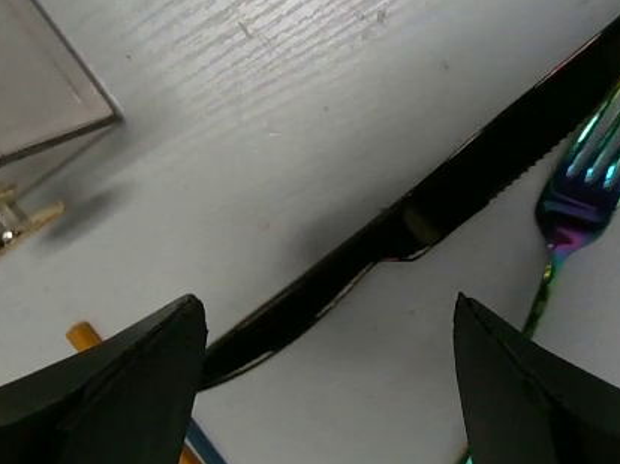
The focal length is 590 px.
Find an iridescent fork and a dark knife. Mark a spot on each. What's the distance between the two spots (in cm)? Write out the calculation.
Iridescent fork: at (601, 163), depth ≈ 17.6 cm
Dark knife: at (551, 110), depth ≈ 17.2 cm
Difference across the image ≈ 2.2 cm
Depth difference = 17.6 - 17.2 = 0.4 cm
Distance = √(difference across the image² + depth difference²) = √(2.2² + 0.4²) = 2.2 cm
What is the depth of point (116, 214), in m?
0.201
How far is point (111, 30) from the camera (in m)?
0.179
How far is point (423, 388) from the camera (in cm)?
21.3
